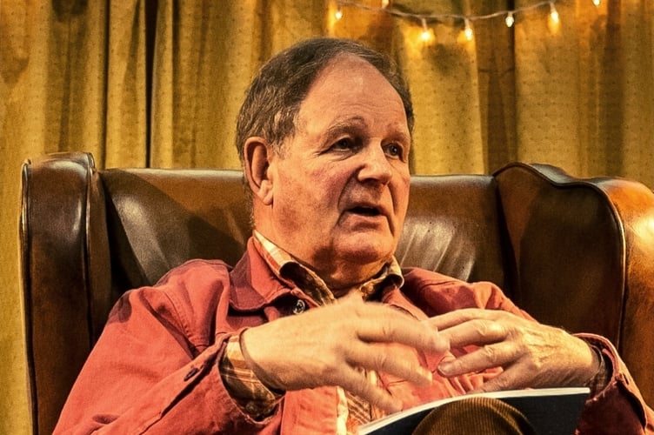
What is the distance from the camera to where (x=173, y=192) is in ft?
8.77

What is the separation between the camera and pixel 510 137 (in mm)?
4042

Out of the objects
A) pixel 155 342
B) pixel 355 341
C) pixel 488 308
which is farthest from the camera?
pixel 488 308

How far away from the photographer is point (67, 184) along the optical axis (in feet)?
7.24

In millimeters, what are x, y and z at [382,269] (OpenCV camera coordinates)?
(86, 81, 2382)

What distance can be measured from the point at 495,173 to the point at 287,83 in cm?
84

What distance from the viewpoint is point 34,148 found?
3.52 metres

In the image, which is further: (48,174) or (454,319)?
(48,174)

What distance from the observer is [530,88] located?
3919 mm

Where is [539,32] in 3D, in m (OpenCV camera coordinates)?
(0.55, -0.48, 3.95)

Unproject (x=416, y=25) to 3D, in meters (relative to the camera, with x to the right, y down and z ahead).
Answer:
(0.23, -0.49, 3.90)

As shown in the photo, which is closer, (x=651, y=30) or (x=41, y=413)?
(x=41, y=413)

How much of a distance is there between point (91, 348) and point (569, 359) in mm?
729

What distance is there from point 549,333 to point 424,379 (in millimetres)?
388

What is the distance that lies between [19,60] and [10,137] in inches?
7.2

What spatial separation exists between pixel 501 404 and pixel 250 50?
95.3 inches

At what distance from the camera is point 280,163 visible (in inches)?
91.0

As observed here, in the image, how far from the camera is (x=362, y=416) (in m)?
2.04

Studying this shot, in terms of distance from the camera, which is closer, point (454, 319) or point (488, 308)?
point (454, 319)

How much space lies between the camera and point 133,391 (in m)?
1.92

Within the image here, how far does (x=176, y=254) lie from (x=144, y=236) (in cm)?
6

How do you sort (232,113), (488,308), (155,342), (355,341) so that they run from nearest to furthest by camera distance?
1. (355,341)
2. (155,342)
3. (488,308)
4. (232,113)

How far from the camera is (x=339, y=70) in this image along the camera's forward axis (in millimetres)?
2314
